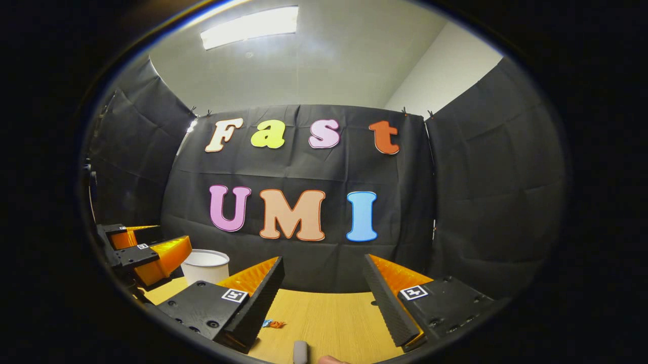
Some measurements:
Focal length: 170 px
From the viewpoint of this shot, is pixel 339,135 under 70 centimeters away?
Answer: No.
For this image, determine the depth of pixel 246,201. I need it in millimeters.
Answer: 809 millimeters.
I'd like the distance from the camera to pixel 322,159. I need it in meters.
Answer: 0.89 meters.
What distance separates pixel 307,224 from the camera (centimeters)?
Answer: 78 centimeters.
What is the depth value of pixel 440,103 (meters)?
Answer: 0.93 meters.
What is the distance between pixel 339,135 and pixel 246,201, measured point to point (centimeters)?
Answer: 69 centimeters.
